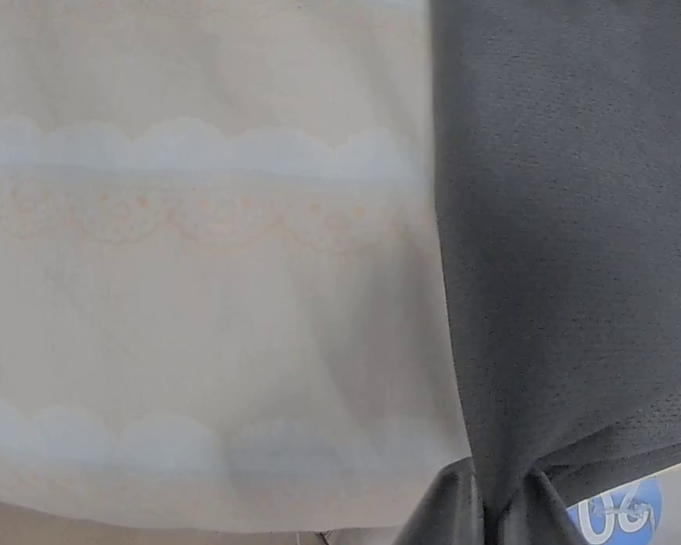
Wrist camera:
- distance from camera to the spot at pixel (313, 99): 5 inches
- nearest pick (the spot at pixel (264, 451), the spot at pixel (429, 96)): the spot at pixel (264, 451)
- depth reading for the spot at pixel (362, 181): 4 inches
